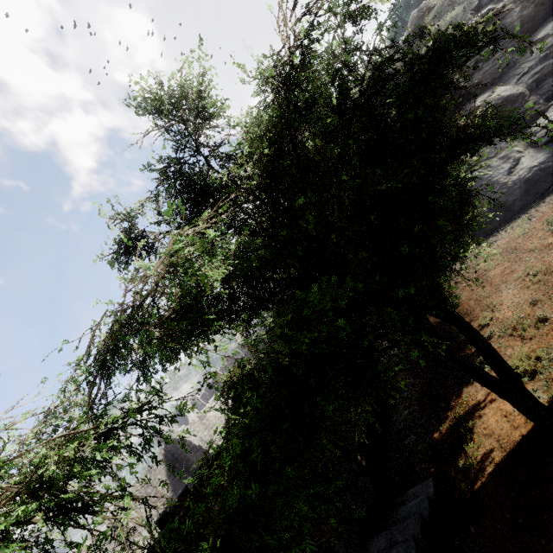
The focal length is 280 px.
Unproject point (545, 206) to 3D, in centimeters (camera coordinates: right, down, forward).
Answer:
(1281, -331, 1316)

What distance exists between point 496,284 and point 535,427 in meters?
7.07

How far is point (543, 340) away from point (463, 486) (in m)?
4.98

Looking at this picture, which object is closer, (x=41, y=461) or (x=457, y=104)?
(x=41, y=461)

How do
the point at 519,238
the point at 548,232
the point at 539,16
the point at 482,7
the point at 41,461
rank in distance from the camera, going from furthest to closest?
the point at 482,7
the point at 539,16
the point at 519,238
the point at 548,232
the point at 41,461

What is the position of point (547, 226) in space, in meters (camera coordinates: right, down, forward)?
(11.82, -2.17, 12.06)

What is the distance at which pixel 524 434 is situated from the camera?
7258 mm

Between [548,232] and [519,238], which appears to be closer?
[548,232]

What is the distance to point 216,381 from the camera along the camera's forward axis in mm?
3510

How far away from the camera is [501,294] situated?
459 inches

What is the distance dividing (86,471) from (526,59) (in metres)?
26.3

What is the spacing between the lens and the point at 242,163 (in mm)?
6559

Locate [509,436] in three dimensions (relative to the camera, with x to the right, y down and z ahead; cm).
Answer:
(633, 436, 752)

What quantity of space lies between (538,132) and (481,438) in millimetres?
15969

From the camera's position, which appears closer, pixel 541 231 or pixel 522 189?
pixel 541 231

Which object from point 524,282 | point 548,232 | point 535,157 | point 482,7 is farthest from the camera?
point 482,7

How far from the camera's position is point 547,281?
9969 mm

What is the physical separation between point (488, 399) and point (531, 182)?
1216 cm

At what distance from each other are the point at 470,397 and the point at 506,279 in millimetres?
5820

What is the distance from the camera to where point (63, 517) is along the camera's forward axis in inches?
90.4

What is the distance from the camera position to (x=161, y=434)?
2.47 metres

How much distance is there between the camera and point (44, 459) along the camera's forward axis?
1.98 m

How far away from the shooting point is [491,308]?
11.6 m
